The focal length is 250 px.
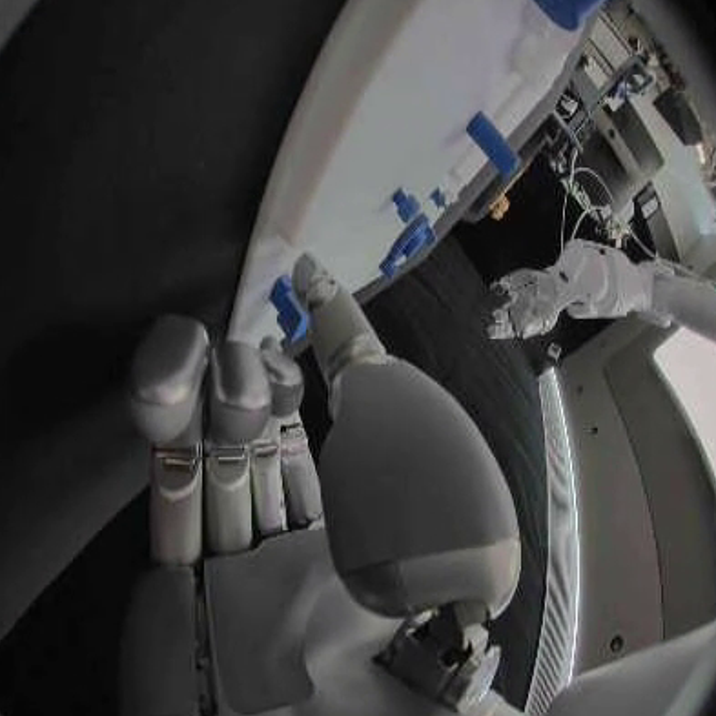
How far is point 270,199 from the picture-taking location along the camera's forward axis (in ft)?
0.27

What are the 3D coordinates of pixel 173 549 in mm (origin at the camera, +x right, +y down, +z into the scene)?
(-62, 52, 58)

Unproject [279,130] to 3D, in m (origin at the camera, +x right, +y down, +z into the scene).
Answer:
(-0.025, -0.064, 0.069)

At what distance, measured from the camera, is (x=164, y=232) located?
0.06m

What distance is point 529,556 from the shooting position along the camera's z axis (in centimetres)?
94.9

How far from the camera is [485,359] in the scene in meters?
1.57

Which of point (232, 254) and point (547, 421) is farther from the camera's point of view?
point (547, 421)

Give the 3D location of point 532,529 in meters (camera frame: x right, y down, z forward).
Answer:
(1.031, 0.748, 1.078)

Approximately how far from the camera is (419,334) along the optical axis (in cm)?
114.4

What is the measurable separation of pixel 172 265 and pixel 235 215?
0.094 feet

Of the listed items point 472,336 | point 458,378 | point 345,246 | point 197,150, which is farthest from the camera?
point 472,336

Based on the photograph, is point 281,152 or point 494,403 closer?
point 281,152

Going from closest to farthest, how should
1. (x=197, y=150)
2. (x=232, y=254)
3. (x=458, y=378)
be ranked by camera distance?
(x=197, y=150)
(x=232, y=254)
(x=458, y=378)

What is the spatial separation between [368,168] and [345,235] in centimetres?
4.9

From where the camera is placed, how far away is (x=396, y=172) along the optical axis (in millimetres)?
118

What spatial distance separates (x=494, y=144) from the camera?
0.399ft

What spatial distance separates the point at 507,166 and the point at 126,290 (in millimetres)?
200

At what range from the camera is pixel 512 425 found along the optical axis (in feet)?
4.69

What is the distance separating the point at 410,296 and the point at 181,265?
1261 mm

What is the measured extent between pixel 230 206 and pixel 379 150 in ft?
0.20

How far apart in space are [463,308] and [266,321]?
70.97 inches

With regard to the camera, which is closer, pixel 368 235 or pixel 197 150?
pixel 197 150

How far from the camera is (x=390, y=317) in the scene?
104.7cm
